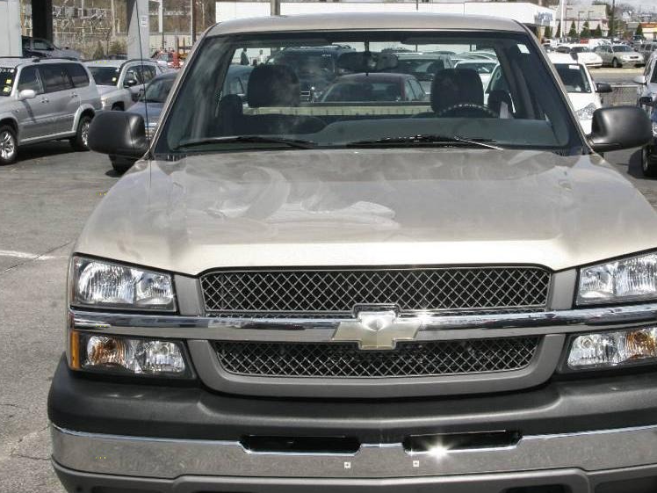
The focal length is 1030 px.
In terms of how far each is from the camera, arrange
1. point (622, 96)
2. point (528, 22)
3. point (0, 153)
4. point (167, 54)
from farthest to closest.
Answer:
1. point (528, 22)
2. point (167, 54)
3. point (622, 96)
4. point (0, 153)

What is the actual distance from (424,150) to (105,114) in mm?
1564

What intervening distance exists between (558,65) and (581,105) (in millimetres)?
1374

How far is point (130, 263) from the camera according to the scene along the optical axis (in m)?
3.11

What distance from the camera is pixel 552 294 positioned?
9.83 feet

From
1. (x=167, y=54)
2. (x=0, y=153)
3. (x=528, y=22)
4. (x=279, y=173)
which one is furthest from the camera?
(x=528, y=22)

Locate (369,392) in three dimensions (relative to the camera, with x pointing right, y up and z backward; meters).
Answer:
(0.12, -0.42, -2.96)

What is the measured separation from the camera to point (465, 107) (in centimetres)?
453

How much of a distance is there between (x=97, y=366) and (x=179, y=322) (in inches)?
12.5

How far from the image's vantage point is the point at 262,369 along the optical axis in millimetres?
3033

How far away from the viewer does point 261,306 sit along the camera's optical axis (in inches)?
118

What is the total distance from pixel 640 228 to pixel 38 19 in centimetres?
4656

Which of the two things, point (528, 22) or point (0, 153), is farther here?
point (528, 22)

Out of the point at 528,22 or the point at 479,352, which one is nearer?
the point at 479,352

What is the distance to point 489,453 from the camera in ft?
9.48

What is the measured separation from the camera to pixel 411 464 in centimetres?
288

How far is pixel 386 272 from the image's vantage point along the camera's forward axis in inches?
117

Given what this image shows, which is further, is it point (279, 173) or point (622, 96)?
point (622, 96)

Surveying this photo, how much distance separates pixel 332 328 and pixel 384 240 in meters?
0.29

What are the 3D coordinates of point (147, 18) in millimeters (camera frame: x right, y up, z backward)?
(-5523, 6934, -31520)

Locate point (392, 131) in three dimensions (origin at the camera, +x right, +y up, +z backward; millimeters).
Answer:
(267, 482, -4307)

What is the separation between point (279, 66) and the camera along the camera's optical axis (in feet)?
15.4

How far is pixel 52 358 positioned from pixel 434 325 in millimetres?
3727
